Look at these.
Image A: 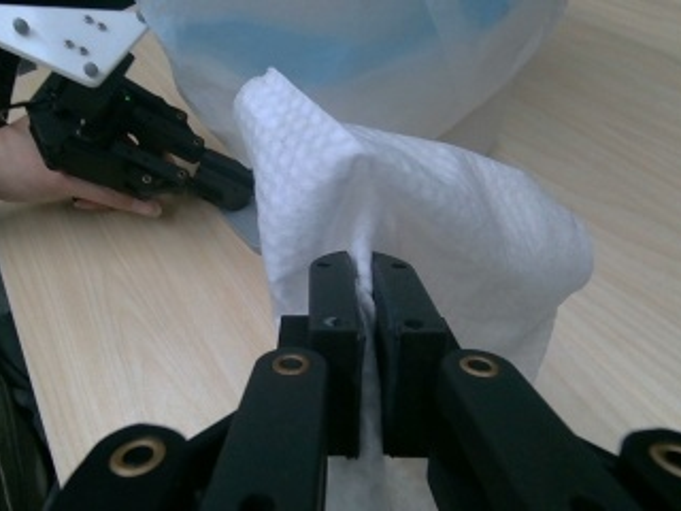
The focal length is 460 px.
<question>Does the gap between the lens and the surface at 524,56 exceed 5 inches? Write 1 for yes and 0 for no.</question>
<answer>1</answer>
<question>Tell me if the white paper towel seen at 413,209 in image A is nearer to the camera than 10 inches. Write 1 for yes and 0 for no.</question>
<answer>1</answer>
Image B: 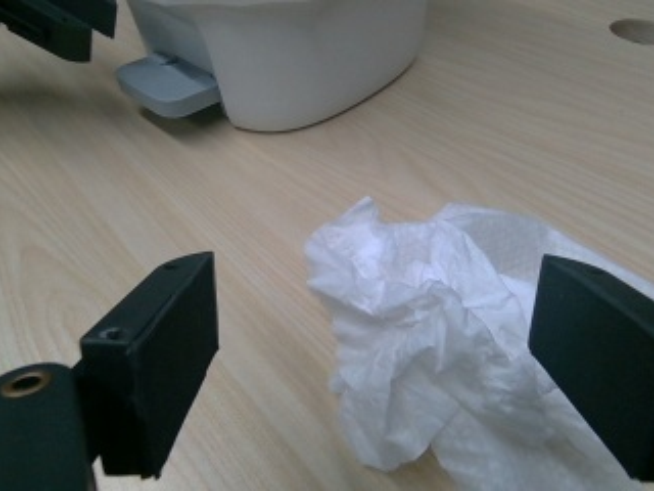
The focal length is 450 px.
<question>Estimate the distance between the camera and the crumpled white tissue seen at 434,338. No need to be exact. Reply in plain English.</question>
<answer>It's about 5 inches away.</answer>
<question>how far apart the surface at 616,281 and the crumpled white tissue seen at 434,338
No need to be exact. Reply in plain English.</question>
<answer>It comes to 2 inches.</answer>
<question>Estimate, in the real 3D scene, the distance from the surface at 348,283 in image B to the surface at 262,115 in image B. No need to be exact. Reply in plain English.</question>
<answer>6 inches or so.</answer>
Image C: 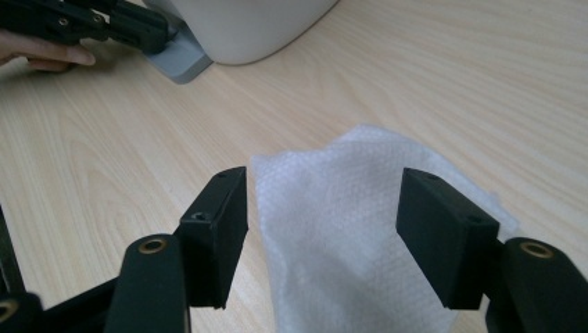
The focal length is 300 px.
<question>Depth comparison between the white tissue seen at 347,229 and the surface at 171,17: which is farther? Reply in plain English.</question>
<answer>The surface at 171,17 is farther.</answer>
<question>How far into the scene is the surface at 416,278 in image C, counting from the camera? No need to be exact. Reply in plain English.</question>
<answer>The depth is 6 inches.</answer>
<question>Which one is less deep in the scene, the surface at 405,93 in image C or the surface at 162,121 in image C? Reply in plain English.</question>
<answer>I'd say the surface at 405,93 in image C.</answer>
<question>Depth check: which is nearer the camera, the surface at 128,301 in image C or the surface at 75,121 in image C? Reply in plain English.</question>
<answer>Looks like the surface at 128,301 in image C.</answer>
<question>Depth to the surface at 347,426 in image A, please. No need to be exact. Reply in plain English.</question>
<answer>Roughly 3 inches from the viewpoint.</answer>
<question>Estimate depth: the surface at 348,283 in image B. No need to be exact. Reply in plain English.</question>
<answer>It's about 6 inches away.</answer>
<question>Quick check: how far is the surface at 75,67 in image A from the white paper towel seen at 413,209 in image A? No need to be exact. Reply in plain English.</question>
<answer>The distance is about 7 inches.</answer>
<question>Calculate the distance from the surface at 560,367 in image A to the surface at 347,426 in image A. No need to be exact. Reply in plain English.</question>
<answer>Around 8 inches, point to point.</answer>
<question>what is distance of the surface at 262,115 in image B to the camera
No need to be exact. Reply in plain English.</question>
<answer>I'd estimate 10 inches.</answer>
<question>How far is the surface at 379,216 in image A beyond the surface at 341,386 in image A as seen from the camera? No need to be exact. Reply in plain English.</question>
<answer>2 inches, approximately.</answer>
